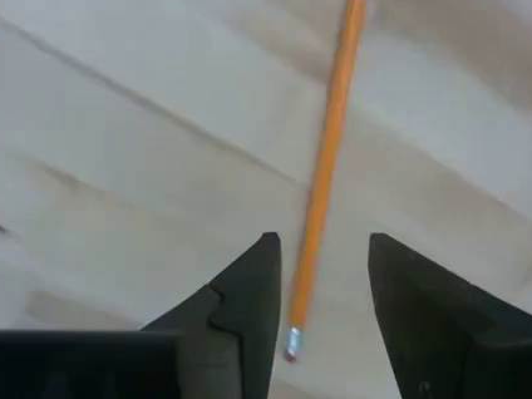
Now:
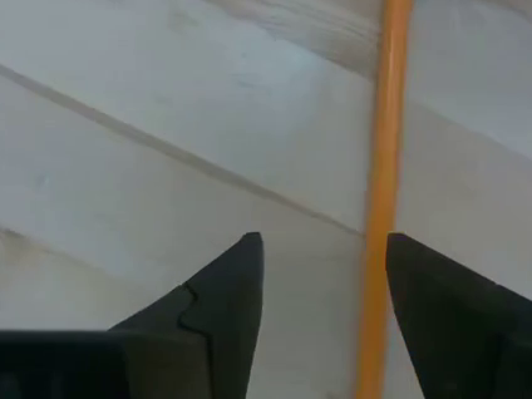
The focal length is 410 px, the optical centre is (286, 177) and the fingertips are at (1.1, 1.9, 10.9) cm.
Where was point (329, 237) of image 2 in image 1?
[287, 192]
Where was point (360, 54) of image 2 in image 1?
[318, 66]
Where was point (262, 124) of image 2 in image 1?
[246, 109]
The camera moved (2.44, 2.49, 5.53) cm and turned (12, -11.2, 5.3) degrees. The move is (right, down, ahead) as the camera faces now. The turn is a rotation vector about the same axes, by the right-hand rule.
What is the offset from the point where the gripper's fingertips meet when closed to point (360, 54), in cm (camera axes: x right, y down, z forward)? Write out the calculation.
In image 1: (318, 66)
Lens distortion: small
Without the rotation = (318, 66) rotated by (-12, 11.2, -5.3) degrees = (392, 146)
Shift in y = 146 − 54 = 92 px
Pixels from centre = 146 − 177 = -31 px
Depth = (focal length × move down − pixels from centre × move ahead) ÷ shift = (410 × 2.49 − (-31) × 5.53) ÷ 92 = (1020.9 − (-171.43)) ÷ 92 = 1192.33 ÷ 92 = 13.0 cm
Right of the camera = (x − centre x) × depth ÷ focal length = (360 − 286) × 13.0 ÷ 410 = 2.3 cm
Down from the camera = (y − centre y) × depth ÷ focal length = (54 − 177) × 13.0 ÷ 410 = -3.9 cm
From the fingertips = (right, down, depth) − fingertips = (2.3, -3.9, 13.0) − (1.1, 1.9, 10.9) = (1.2, -5.8, 2.1) cm
Between the fingers? no
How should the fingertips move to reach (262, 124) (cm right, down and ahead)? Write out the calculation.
In image 1: (246, 109)
Lens distortion: small
Without the rotation = (246, 109) rotated by (-12, 11.2, -5.3) degrees = (325, 196)
Shift in y = 196 − 124 = 72 px
Pixels from centre = 196 − 177 = 19 px
Depth = (focal length × move down − pixels from centre × move ahead) ÷ shift = (410 × 2.49 − 19 × 5.53) ÷ 72 = (1020.9 − 105.07) ÷ 72 = 915.83 ÷ 72 = 12.7 cm
Right of the camera = (x − centre x) × depth ÷ focal length = (262 − 286) × 12.7 ÷ 410 = -0.7 cm
Down from the camera = (y − centre y) × depth ÷ focal length = (124 − 177) × 12.7 ÷ 410 = -1.6 cm
From the fingertips = (right, down, depth) − fingertips = (-0.7, -1.6, 12.7) − (1.1, 1.9, 10.9) = (-1.8, -3.5, 1.8) cm
Between the fingers? no
